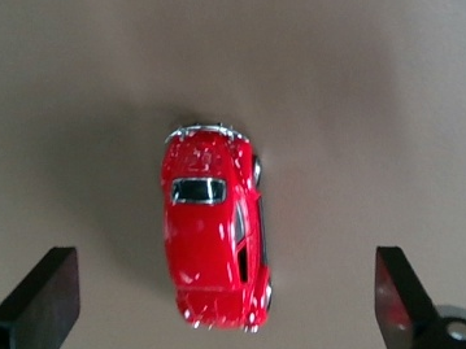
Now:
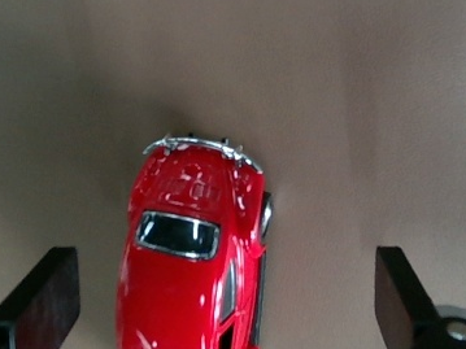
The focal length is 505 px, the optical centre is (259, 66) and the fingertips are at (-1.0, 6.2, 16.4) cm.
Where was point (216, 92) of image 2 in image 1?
[208, 89]
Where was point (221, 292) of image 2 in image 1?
[234, 225]
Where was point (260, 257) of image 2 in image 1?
[257, 199]
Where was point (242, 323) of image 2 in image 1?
[251, 245]
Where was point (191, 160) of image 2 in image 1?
[199, 140]
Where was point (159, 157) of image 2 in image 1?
[176, 143]
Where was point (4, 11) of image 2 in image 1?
[47, 55]
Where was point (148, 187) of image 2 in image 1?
[173, 164]
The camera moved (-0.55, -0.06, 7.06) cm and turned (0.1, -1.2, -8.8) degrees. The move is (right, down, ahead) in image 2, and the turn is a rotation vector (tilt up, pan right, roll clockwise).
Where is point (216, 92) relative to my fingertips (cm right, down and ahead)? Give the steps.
In image 1: (208, 89)
Lens distortion: small
Corrected for the turn = (208, 89) rotated by (-0.1, 1.2, 8.8) degrees = (216, 83)
Parallax in y = 83 − 92 = -9 px, too small to triangulate
Estimated depth ≈ 16.5 cm
Right of the camera = (x − centre x) × depth ÷ focal length = (216 − 259) × 16.5 ÷ 505 = -1.4 cm
Down from the camera = (y − centre y) × depth ÷ focal length = (92 − 66) × 16.5 ÷ 505 = 0.8 cm
From the fingertips = (right, down, depth) − fingertips = (-1.4, 0.8, 16.5) − (-1.0, 6.2, 16.4) = (-0.4, -5.4, 0.1) cm
Is that point where the fingertips would close? no
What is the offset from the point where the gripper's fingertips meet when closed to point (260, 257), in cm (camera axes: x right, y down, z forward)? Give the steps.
In image 1: (257, 199)
Lens distortion: small
Corrected for the turn = (257, 199) rotated by (-0.1, 1.2, 8.8) degrees = (247, 199)
Parallax in y = 199 − 257 = -58 px
Pixels from centre = 199 − 66 = 133 px
Depth = (focal length × move down − pixels from centre × move ahead) ÷ parallax = (505 × (-0.06) − 133 × 7.06) ÷ (-58) = (-30.3 − 938.98) ÷ (-58) = -969.28 ÷ (-58) = 16.7 cm
Right of the camera = (x − centre x) × depth ÷ focal length = (260 − 259) × 16.7 ÷ 505 = 0.0 cm
Down from the camera = (y − centre y) × depth ÷ focal length = (257 − 66) × 16.7 ÷ 505 = 6.3 cm
From the fingertips = (right, down, depth) − fingertips = (0.0, 6.3, 16.7) − (-1.0, 6.2, 16.4) = (1.0, 0.1, 0.3) cm
Is that point where the fingertips would close? yes
